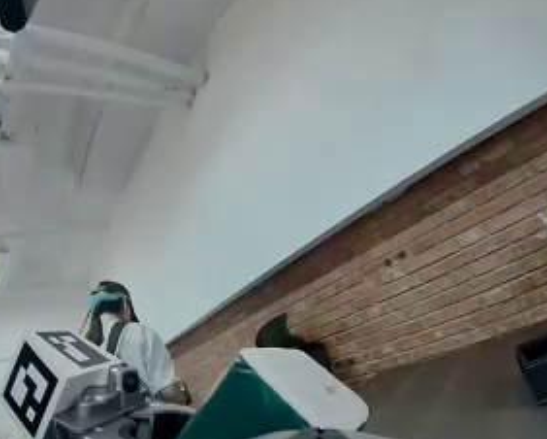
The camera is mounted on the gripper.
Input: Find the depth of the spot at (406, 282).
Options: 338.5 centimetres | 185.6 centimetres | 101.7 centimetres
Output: 101.7 centimetres
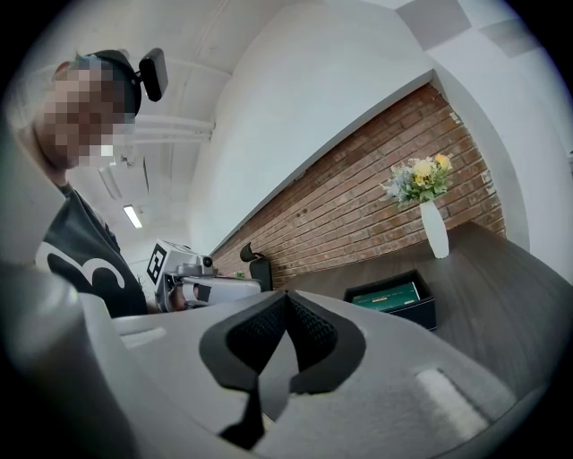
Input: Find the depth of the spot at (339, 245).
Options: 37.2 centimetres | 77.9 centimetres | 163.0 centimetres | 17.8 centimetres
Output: 77.9 centimetres
